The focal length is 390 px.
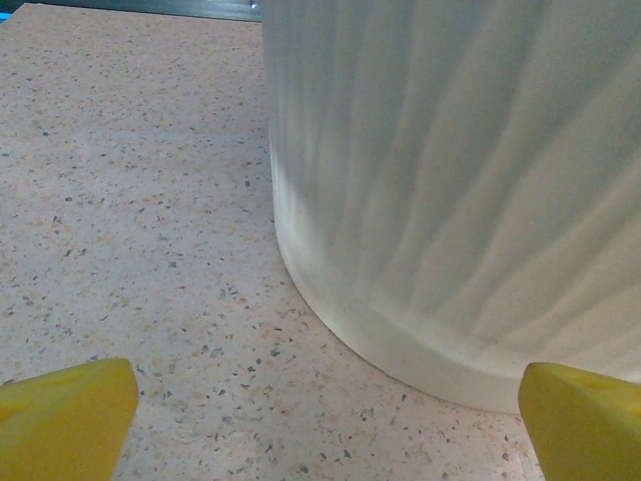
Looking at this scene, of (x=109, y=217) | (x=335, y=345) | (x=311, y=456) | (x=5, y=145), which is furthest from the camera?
(x=5, y=145)

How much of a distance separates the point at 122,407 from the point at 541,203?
10.0 cm

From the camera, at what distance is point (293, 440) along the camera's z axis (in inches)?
5.81

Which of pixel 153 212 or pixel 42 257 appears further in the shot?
pixel 153 212

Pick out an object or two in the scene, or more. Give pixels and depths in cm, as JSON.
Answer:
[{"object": "bin", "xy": [451, 200], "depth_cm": 8.4}]

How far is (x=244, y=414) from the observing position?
152mm

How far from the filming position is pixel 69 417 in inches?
2.80

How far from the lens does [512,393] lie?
14.1 centimetres

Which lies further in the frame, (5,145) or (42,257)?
(5,145)

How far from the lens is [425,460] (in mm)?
148

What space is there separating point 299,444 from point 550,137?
134mm

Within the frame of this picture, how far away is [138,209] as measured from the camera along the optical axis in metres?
0.215

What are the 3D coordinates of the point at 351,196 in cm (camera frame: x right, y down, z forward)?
(0.8, -1.2, 10.8)

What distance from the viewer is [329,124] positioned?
9.8 centimetres

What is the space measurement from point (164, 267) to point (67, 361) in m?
0.056

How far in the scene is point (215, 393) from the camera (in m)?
0.156

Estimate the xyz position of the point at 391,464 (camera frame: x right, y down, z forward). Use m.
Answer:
(0.027, 0.084, 0.146)

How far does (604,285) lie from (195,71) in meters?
0.321
